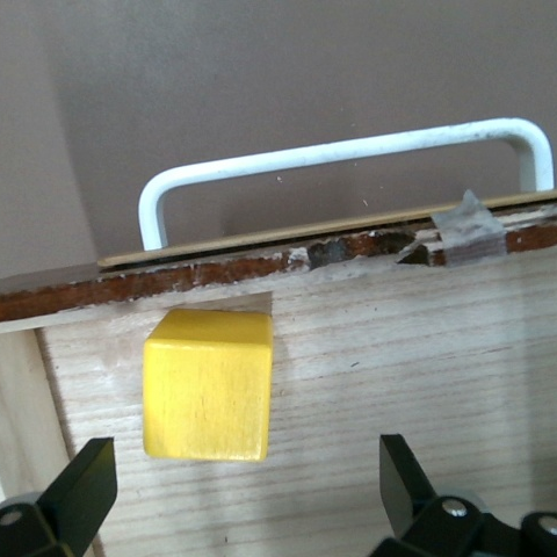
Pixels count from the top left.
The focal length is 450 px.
If I put my fingers on the left side of the yellow block at pixel 207,359, from the camera's view, are they between the yellow block at pixel 207,359 and the white handle at pixel 526,138? -> no
From this camera angle, which side of the yellow block at pixel 207,359 should you search to find the white handle at pixel 526,138: left or right? -> right
